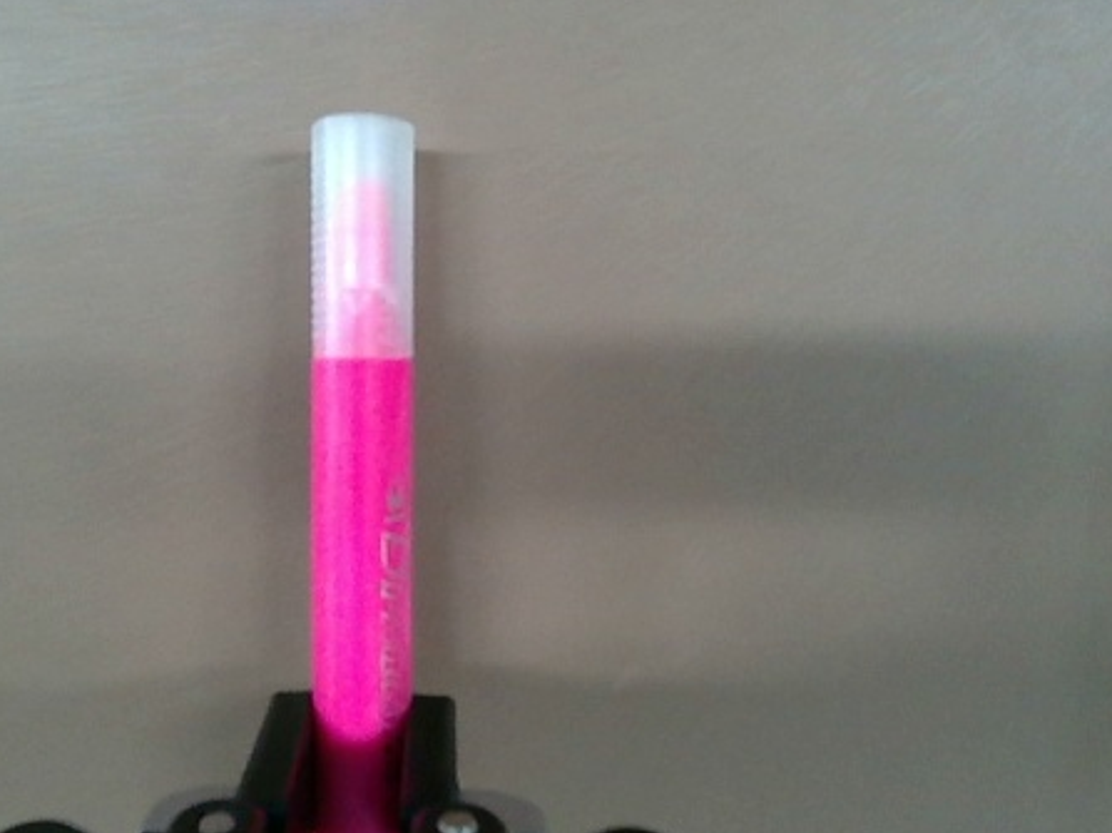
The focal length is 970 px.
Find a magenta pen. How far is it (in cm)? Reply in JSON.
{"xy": [361, 160], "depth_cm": 13.8}
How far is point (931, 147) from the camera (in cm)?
15.7
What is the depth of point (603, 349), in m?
0.164
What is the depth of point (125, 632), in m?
0.174
